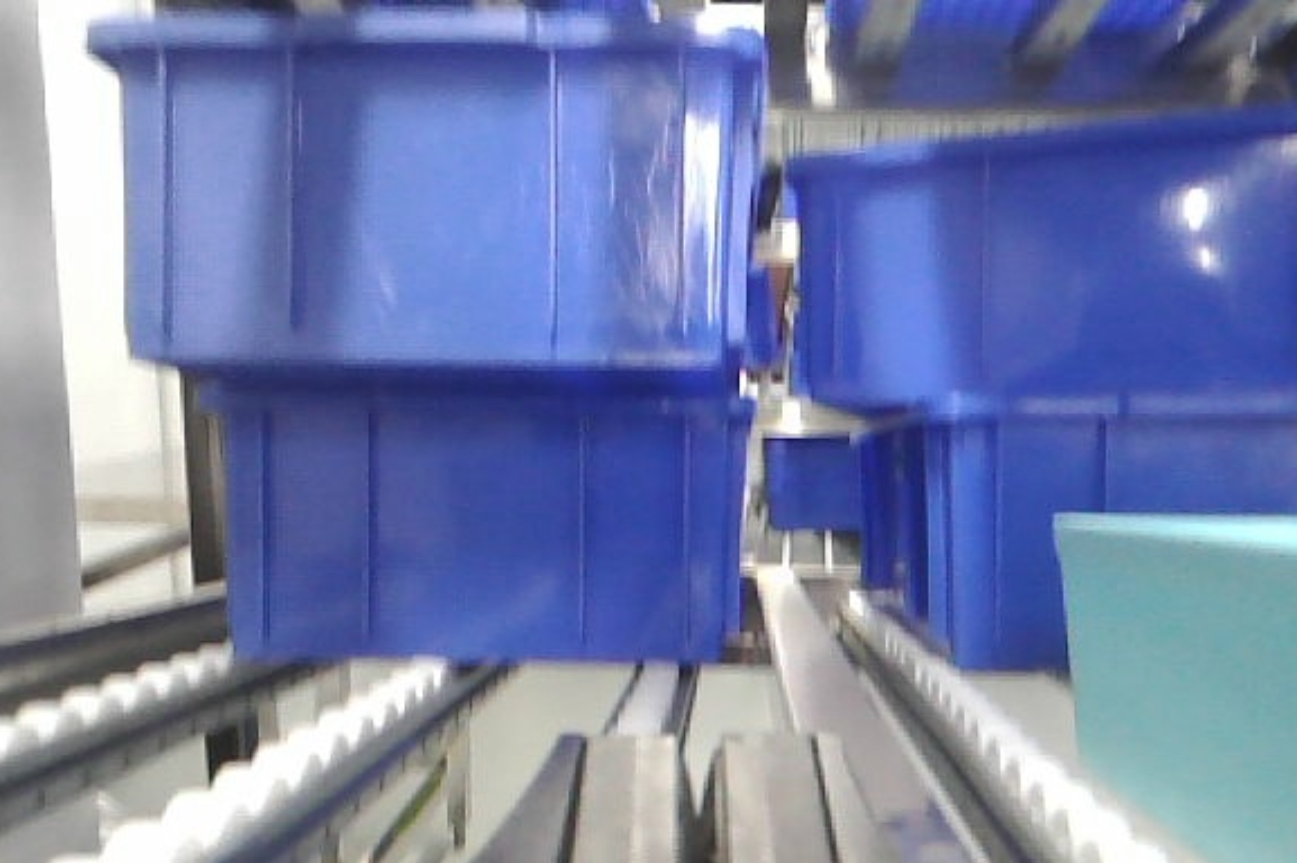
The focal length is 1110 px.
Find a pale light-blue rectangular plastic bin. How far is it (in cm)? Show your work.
Pixel: (495, 189)
Edges: (127, 183), (752, 200)
Apparent span = √((752 − 127)² + (200 − 183)²) = 625 px
True span ≈ 31.7 cm
Distance from the camera = focal length × true span / apparent span = 1110 × 31.7 / 625 = 56.3 cm
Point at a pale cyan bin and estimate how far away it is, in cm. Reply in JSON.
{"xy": [1246, 650], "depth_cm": 30.5}
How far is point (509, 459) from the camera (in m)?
0.666
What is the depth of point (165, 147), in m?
0.566
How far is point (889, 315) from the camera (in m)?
0.728
